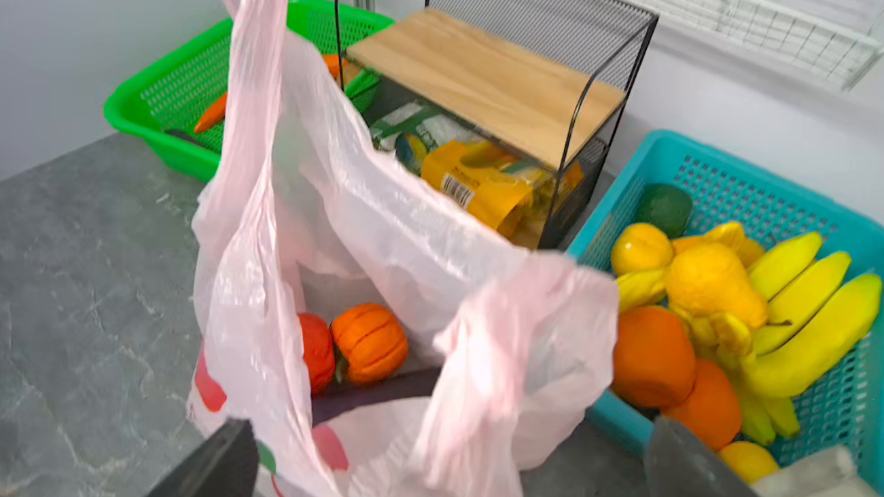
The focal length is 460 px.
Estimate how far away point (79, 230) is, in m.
0.545
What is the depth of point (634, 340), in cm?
38.0
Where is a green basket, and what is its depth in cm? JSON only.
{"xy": [164, 98], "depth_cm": 62.4}
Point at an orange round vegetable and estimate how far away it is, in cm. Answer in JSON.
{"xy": [367, 330], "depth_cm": 40.0}
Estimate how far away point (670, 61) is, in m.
0.577
